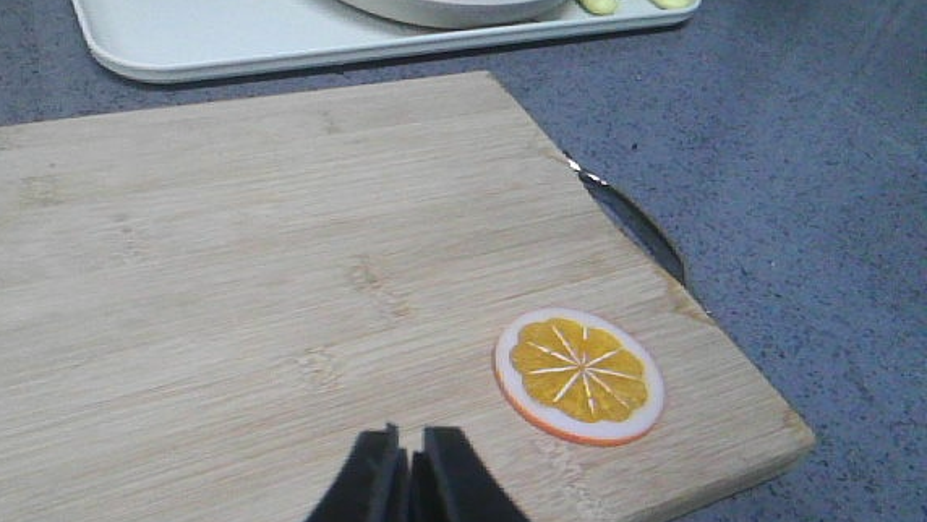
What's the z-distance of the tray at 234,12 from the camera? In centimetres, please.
approx. 44.1 centimetres
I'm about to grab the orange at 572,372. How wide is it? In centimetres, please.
approx. 5.8 centimetres
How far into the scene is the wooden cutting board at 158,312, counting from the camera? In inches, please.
approx. 10.6 inches
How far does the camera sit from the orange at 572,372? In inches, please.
approx. 10.6 inches
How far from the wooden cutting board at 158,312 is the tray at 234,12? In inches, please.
approx. 9.3 inches
